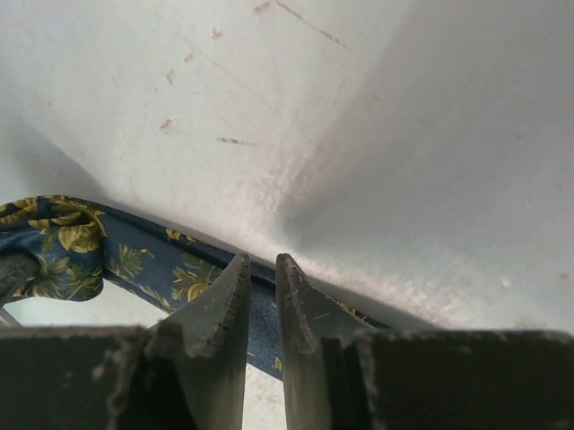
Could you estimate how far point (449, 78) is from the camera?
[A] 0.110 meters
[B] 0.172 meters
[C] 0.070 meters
[A]
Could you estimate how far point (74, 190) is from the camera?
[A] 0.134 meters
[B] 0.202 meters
[B]
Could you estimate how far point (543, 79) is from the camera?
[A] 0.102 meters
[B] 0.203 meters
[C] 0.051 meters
[A]
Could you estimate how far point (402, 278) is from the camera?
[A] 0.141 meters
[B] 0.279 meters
[A]
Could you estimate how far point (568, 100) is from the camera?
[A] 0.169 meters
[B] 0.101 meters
[B]
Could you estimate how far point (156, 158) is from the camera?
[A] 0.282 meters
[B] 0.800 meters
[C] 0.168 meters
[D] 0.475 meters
[C]
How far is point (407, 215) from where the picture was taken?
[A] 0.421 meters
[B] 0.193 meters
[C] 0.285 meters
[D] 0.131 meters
[D]
